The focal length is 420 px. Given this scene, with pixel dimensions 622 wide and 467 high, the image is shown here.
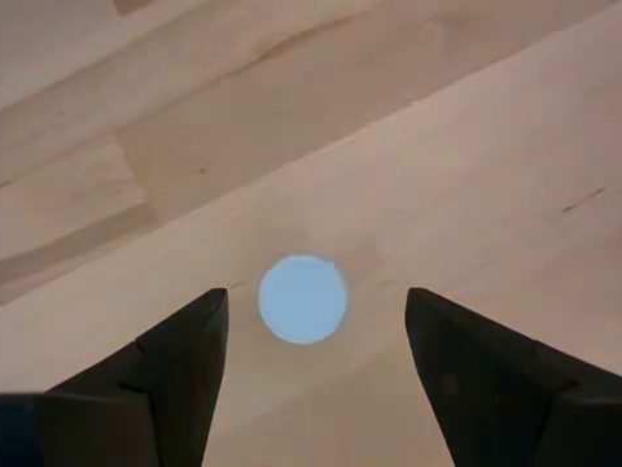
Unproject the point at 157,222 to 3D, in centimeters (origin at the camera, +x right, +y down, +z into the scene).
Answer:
(-6.9, -0.5, 18.3)

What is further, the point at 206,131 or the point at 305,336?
the point at 206,131

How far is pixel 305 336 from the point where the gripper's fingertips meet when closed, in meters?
0.019

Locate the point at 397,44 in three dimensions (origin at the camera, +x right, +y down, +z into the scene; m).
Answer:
(0.039, -0.087, 0.197)

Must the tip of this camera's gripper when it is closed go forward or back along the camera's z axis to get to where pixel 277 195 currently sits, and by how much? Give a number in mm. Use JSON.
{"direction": "forward", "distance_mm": 79}

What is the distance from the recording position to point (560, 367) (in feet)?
0.218

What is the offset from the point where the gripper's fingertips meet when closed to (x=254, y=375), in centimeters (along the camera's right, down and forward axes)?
(-2.6, 4.3, 7.5)

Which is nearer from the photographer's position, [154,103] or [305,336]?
[305,336]

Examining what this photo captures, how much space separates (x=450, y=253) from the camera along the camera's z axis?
196mm

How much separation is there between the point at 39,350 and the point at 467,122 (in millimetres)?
219

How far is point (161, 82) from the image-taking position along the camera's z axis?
0.185 metres

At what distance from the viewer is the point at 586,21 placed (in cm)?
20.7

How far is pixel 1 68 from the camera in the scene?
0.177 m

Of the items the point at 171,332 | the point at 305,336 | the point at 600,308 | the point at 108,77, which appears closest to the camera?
the point at 171,332

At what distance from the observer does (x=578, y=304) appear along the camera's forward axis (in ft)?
0.662

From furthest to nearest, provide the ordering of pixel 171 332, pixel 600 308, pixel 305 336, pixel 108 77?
1. pixel 600 308
2. pixel 108 77
3. pixel 305 336
4. pixel 171 332

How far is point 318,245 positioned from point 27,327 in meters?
0.134

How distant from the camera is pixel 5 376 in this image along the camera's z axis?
0.567ft

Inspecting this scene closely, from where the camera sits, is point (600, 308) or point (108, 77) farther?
point (600, 308)

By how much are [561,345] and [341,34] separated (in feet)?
0.574

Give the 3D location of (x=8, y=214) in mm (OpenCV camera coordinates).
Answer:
(-135, -8, 176)

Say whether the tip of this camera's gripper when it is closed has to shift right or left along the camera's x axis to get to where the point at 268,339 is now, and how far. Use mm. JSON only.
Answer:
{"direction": "left", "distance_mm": 20}

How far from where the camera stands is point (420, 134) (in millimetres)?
197

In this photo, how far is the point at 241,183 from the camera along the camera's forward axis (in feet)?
0.615

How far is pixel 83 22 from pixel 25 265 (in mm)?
113

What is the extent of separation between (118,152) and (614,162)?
9.00 inches

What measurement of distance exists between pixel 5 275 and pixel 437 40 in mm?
223
